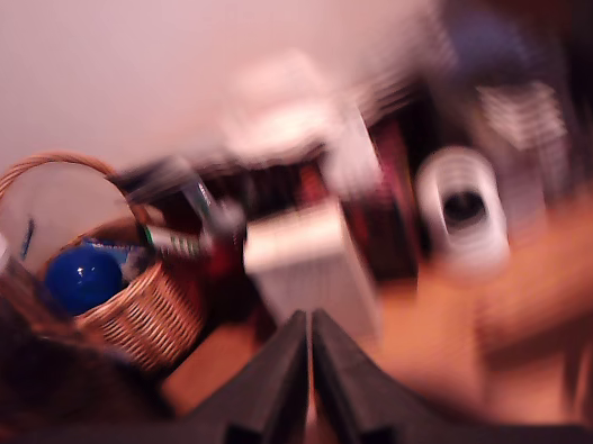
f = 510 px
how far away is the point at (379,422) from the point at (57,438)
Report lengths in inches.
1.8 in
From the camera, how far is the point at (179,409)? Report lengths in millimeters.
488 mm
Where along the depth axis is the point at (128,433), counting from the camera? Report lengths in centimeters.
5.8 cm
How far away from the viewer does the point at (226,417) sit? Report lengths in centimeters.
8.1 cm
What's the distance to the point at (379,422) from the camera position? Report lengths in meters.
0.079 m
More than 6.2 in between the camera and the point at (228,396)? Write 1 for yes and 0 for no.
0
